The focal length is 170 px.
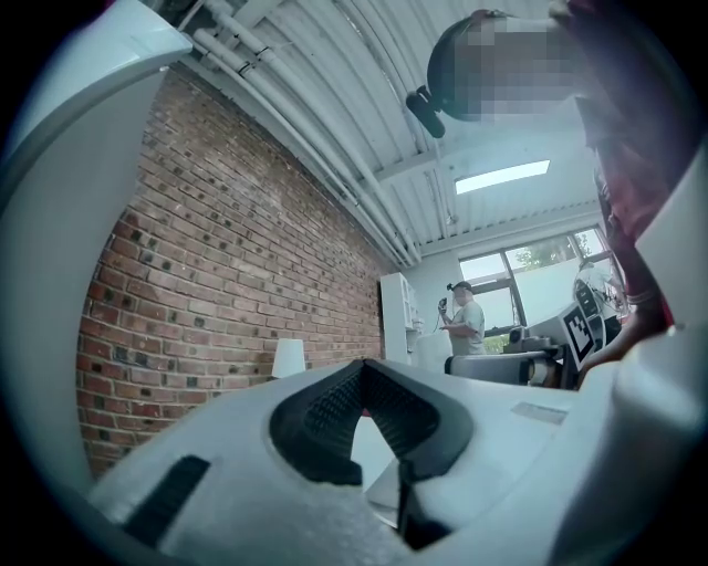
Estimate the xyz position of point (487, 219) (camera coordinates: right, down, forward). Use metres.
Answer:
(2.207, -1.044, 2.314)

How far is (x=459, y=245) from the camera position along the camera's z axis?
105.58 inches

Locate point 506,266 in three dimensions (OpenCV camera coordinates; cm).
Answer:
(266.5, -24.7, 239.6)

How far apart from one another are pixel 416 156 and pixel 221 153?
70.12 inches

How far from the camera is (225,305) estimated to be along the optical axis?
2.030ft

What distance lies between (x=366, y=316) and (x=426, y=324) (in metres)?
1.427

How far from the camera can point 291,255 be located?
40.28 inches

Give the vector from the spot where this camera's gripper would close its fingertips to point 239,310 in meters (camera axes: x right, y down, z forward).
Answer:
(-0.552, 0.083, 0.563)

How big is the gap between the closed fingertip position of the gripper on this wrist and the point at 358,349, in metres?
1.423

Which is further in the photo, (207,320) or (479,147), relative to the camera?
(479,147)

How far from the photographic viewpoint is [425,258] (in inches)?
118.07

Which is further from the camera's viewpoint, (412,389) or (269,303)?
(269,303)

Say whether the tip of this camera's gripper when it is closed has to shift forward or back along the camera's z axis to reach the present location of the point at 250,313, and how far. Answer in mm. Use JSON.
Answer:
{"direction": "forward", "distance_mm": 606}

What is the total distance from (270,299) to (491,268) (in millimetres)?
3388

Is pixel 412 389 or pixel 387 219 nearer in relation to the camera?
pixel 412 389

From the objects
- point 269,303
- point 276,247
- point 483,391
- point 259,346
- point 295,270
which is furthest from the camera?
point 295,270

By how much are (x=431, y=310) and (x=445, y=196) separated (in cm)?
176.2

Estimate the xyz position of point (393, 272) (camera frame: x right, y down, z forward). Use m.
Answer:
(0.615, -0.141, 2.793)

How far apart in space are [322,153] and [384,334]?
1979 millimetres

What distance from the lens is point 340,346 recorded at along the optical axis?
122.3 centimetres

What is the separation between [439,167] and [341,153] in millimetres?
1048

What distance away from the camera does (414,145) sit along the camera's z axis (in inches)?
56.66

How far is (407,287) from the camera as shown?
213.6cm

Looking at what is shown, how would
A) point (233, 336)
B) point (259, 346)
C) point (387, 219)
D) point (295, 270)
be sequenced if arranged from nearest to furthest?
1. point (233, 336)
2. point (259, 346)
3. point (295, 270)
4. point (387, 219)

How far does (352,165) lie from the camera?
1.538 metres

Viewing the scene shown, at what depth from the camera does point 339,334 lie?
1.244 meters

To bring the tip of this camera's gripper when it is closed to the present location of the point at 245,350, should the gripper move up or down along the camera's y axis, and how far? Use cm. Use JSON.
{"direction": "down", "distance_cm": 26.8}
